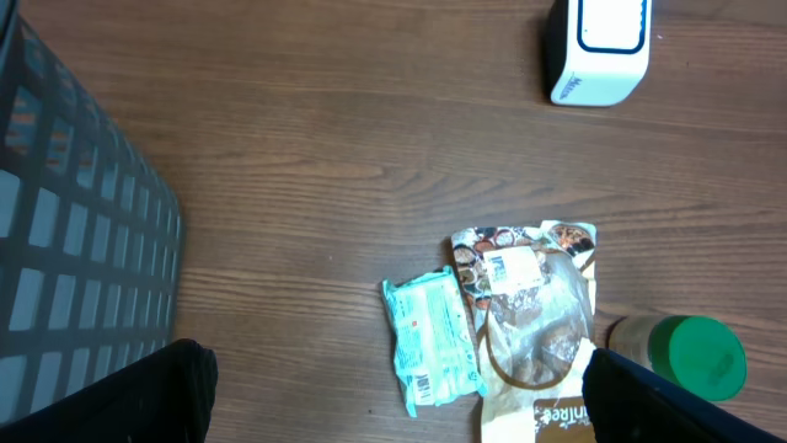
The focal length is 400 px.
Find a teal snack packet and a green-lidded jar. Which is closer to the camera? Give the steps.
Teal snack packet: pixel (435, 367), depth ≈ 36.0 cm
Green-lidded jar: pixel (686, 346), depth ≈ 31.9 cm
Comparison: 31.9 < 36.0
Closer: green-lidded jar
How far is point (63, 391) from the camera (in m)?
0.20
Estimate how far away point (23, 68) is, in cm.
16.6
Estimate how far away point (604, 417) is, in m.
0.09
